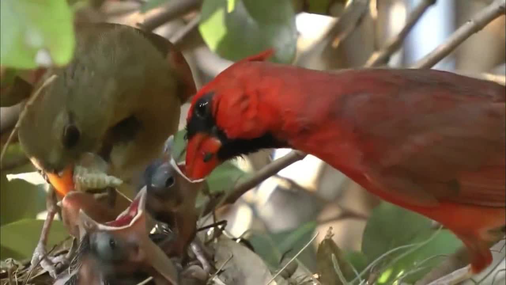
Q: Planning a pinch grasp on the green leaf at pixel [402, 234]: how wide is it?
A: 38 millimeters.
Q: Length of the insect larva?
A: 19 millimeters.
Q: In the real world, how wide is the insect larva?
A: 7 millimeters.
